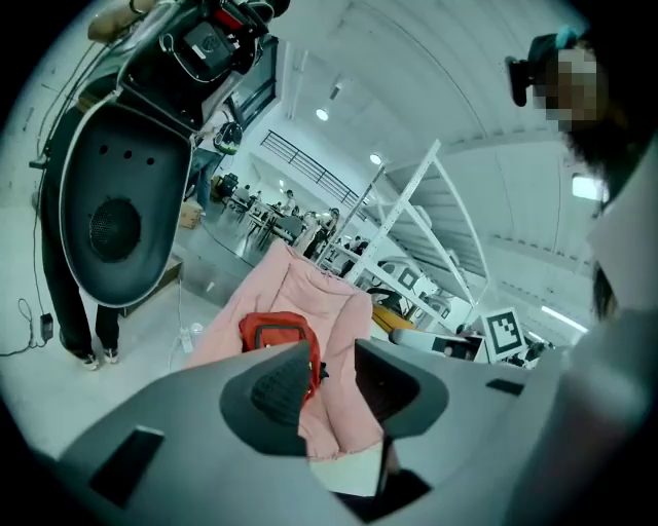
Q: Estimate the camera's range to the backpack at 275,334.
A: Around 48.7 centimetres
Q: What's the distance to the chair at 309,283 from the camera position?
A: Around 74.5 centimetres
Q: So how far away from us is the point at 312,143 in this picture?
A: Around 523.7 centimetres
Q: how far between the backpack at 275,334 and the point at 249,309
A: Around 12.9 centimetres
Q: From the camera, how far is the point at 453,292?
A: Around 169.0 centimetres
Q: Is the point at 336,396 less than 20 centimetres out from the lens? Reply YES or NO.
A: NO
